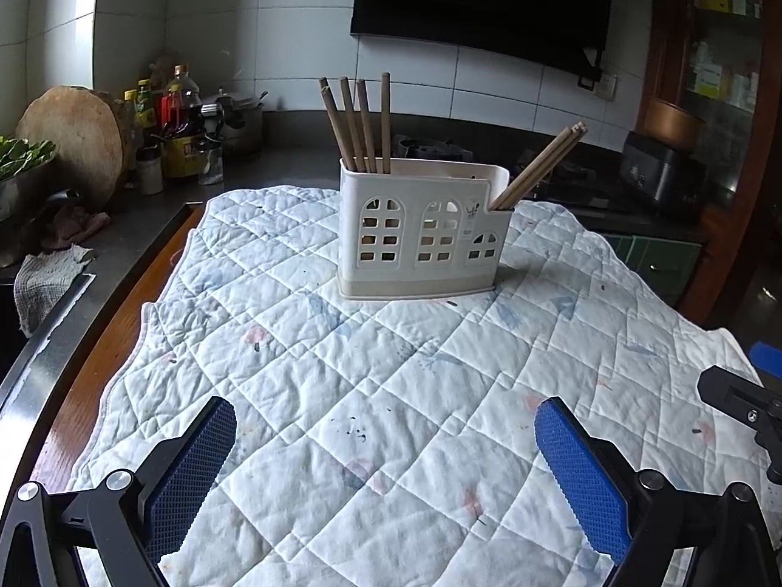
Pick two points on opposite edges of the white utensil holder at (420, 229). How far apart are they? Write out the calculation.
Real span: about 15.5 cm
Edge pixels: (424, 297), (426, 160)
Span in the image = sqrt((426 - 424)^2 + (297 - 160)^2) = 137 px
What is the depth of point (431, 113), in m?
1.150
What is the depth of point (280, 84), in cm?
102.7
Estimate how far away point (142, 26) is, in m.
0.683
